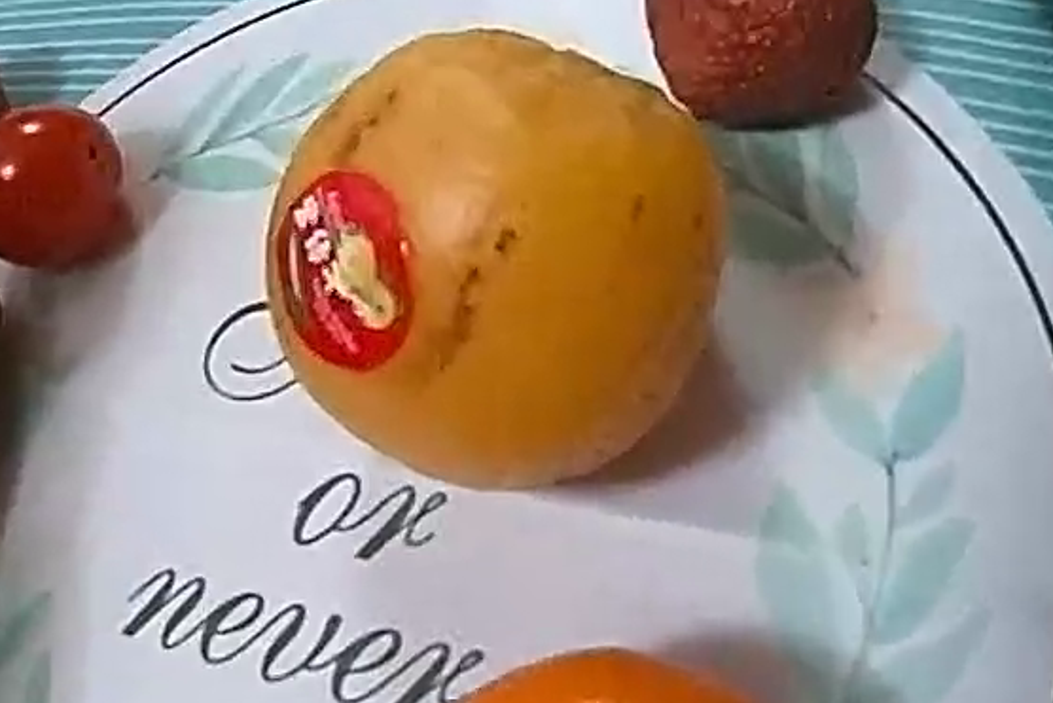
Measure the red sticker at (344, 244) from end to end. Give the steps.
Actual size ≈ 1.9 cm
Opposite edges: (344, 171), (344, 366)
Size in the image = 366 − 171 = 195 px
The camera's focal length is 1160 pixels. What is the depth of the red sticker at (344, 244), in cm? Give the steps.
Depth = focal length × actual size ÷ size in the image = 1160 × 1.9 ÷ 195 = 11.3 cm
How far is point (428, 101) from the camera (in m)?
0.106
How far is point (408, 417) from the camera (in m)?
0.115
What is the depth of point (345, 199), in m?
0.107
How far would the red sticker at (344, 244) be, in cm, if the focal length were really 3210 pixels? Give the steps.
Depth = focal length × actual size ÷ size in the image = 3210 × 1.9 ÷ 195 = 31.3 cm
